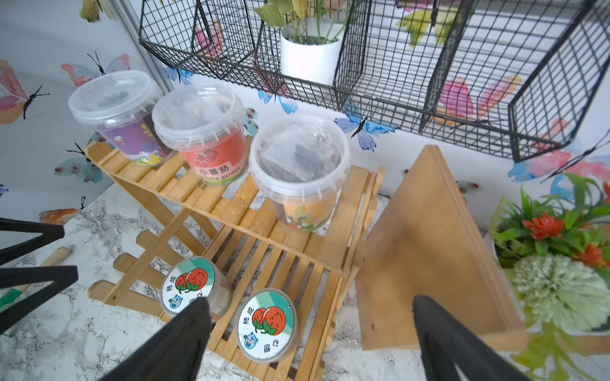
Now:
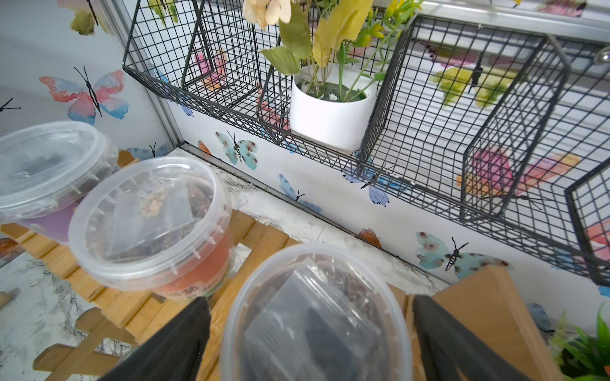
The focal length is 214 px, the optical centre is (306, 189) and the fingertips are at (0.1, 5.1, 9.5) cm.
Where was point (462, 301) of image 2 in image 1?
[413, 179]
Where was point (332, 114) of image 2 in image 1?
[314, 55]
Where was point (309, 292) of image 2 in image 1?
[296, 138]
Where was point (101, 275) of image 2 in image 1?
[176, 139]
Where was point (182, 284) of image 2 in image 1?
[219, 160]
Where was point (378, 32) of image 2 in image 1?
out of view
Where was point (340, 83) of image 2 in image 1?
[319, 35]
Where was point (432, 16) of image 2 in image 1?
out of view
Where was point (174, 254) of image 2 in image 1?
[214, 127]
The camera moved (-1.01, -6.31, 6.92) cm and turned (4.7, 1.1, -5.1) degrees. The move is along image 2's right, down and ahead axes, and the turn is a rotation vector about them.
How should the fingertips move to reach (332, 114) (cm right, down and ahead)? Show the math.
In image 1: (314, 55)
Lens distortion: small, but non-square pixels can throw off triangulation
Depth ~ 20.6 cm
Right of the camera ~ 2.5 cm
Down from the camera ~ -6.7 cm
From the fingertips = (right, down, depth) - fingertips = (2.5, -6.7, 20.6) - (0.1, 5.1, 9.5) = (2.4, -11.8, 11.1) cm
Is that point where the fingertips would close? no
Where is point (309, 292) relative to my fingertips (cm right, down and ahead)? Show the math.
In image 1: (296, 138)
Lens distortion: small, but non-square pixels can throw off triangulation
Depth ~ 8.6 cm
Right of the camera ~ 0.1 cm
Down from the camera ~ 3.9 cm
From the fingertips = (right, down, depth) - fingertips = (0.1, 3.9, 8.6) - (0.1, 5.1, 9.5) = (0.0, -1.2, -0.9) cm
Is that point where the fingertips would close? maybe
